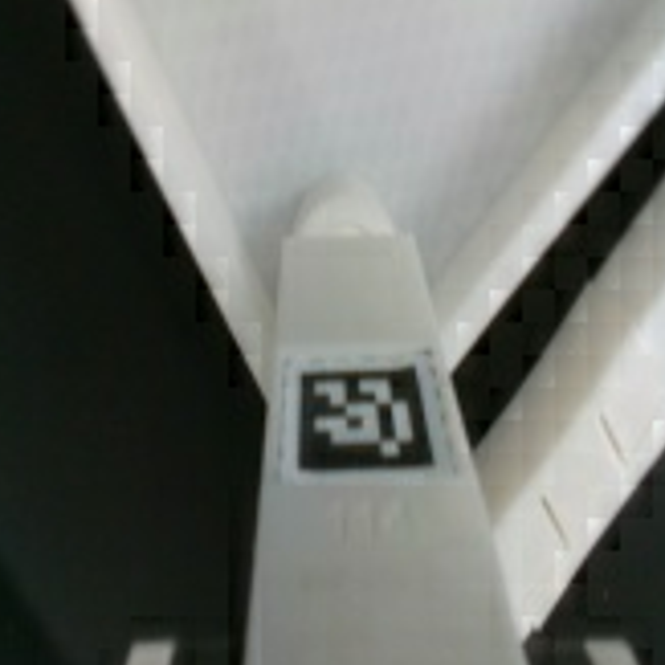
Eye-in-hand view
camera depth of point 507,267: 7.0 inches
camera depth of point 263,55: 7.1 inches
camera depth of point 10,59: 7.1 inches
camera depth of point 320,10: 7.1 inches
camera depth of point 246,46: 7.1 inches
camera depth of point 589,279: 7.7 inches
